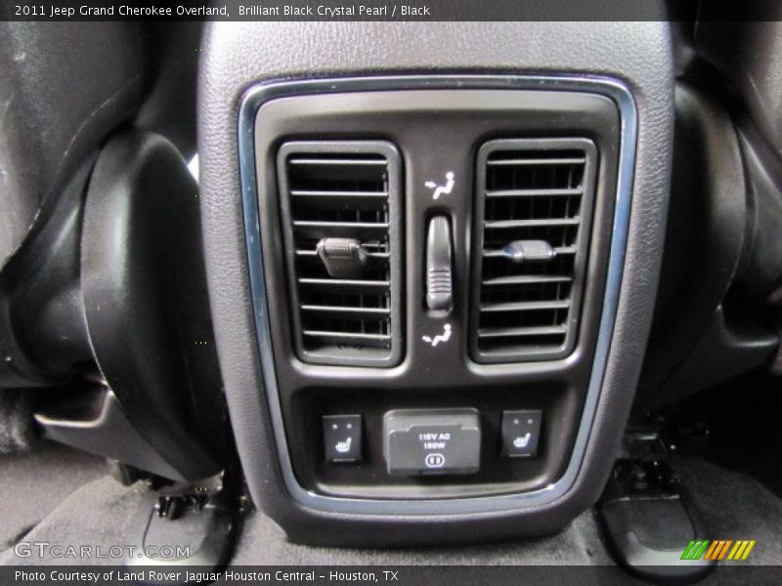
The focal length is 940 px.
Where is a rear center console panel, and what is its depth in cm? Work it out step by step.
Pixel: (450, 370)
Endpoints: (399, 542), (461, 22)
Apparent size = √((461 − 399)² + (542 − 22)²) = 524 px
Real size ≈ 28.7 cm
Distance = focal length × real size / apparent size = 940 × 28.7 / 524 = 51.5 cm
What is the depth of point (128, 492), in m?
0.741
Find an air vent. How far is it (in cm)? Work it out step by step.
Pixel: (343, 249)
Endpoints: (335, 142), (353, 364)
Apparent size = √((353 − 335)² + (364 − 142)²) = 223 px
Real size ≈ 12.1 cm
Distance = focal length × real size / apparent size = 940 × 12.1 / 223 = 51.0 cm
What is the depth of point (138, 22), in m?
0.576
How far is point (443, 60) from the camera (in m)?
0.483
